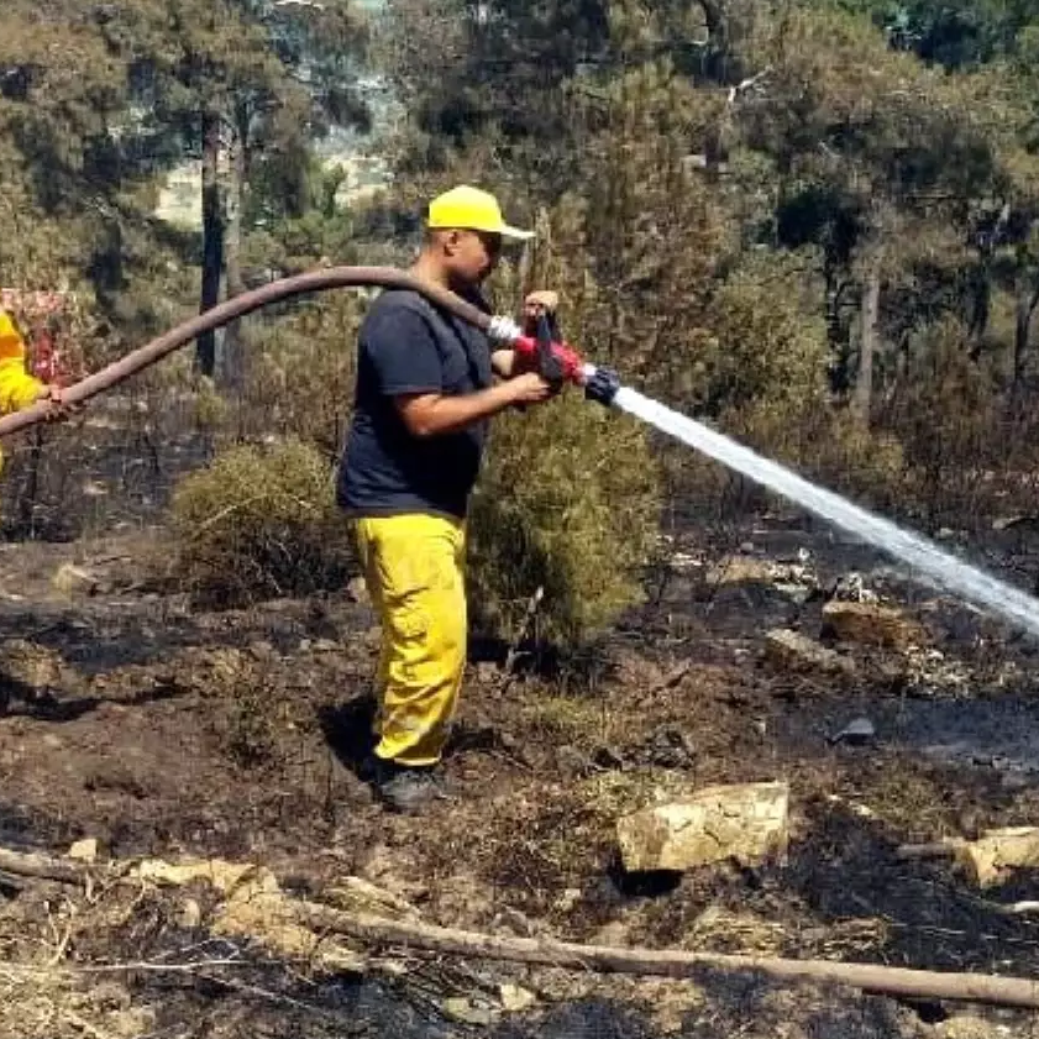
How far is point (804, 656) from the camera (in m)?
6.645
